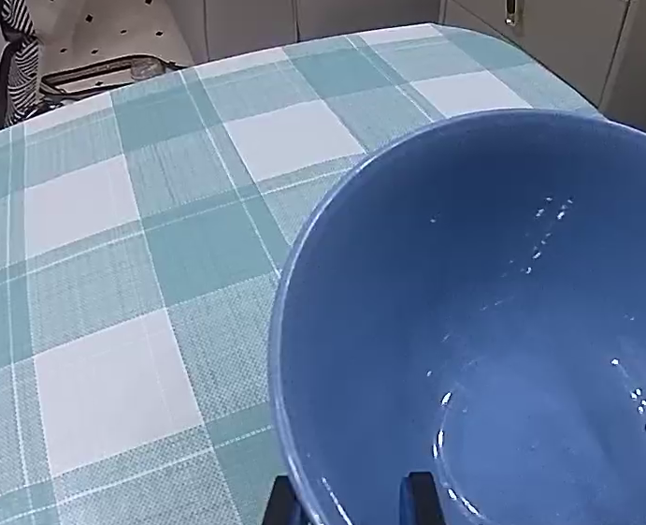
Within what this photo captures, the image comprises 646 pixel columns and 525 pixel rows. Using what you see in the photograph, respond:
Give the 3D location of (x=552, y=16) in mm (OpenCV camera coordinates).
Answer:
(305, -347, 692)

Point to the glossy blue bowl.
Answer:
(550, 377)

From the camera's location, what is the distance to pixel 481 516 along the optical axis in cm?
16.0

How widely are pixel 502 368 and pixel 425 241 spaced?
0.054 meters

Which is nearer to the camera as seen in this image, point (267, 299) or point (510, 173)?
point (510, 173)

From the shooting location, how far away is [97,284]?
295 mm

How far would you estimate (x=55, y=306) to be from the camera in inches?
11.21

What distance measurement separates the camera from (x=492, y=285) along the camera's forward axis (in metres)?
0.192

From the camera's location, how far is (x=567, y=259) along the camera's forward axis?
18.9 cm

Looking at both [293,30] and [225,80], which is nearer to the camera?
[225,80]

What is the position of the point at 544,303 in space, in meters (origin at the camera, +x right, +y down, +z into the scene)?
(0.078, 0.013, 0.193)

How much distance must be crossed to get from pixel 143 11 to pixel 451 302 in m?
1.720

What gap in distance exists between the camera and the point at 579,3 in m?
0.635

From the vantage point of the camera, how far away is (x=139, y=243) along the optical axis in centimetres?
31.4

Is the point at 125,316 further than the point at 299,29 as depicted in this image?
No

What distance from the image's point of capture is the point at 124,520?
0.677ft

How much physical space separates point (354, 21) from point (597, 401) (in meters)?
1.069

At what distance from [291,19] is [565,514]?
1071 millimetres
